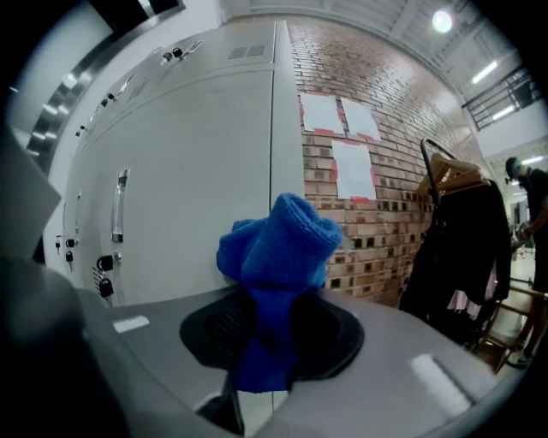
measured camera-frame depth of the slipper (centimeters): Can't see any slipper
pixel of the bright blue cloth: x=278, y=243
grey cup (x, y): Grey cup not found
